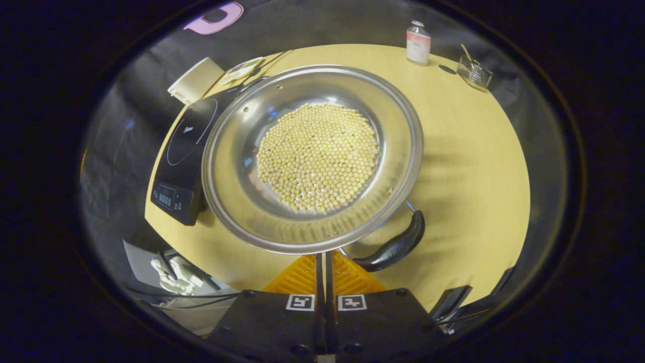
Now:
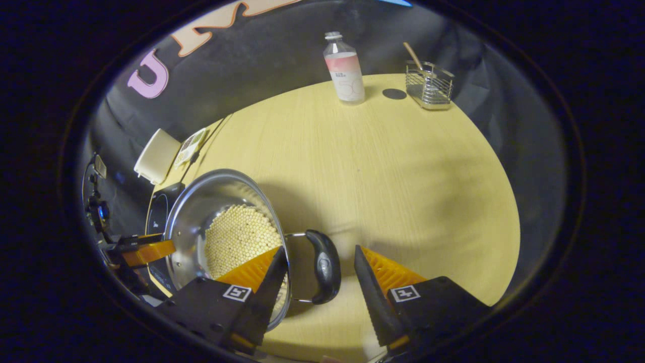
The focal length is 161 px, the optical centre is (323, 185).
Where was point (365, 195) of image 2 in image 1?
[434, 116]
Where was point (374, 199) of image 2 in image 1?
[440, 120]
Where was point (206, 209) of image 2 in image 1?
[283, 103]
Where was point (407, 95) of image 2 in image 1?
[457, 73]
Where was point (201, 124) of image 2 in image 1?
[257, 54]
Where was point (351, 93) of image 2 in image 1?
[419, 57]
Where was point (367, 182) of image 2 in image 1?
[435, 110]
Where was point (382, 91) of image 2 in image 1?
[438, 65]
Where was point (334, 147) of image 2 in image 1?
[409, 84]
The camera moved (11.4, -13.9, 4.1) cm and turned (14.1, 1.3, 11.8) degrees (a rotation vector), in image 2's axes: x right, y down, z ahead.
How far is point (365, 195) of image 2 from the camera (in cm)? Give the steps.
Same point in image 1: (434, 116)
Lens distortion: too large to triangulate
Depth ≈ 21.5 cm
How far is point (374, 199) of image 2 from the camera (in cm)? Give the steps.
Same point in image 1: (440, 120)
Lens distortion: too large to triangulate
Depth ≈ 20.9 cm
